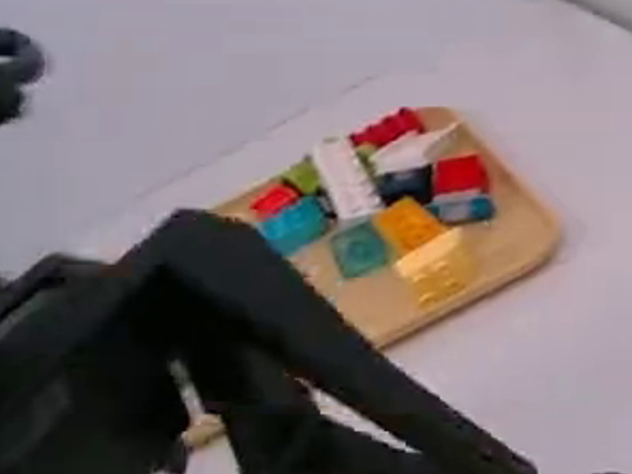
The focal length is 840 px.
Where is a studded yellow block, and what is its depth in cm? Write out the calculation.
Pixel: (436, 272)
Endpoints: (411, 286), (468, 252)
Apparent span = sqrt((468 - 411)**2 + (286 - 252)**2) = 66 px
Physical span ~ 4.2 cm
Distance = focal length * physical span / apparent span = 840 * 4.2 / 66 = 53.5 cm
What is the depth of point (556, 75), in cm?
73.1
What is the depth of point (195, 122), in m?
0.829
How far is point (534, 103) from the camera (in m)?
0.705
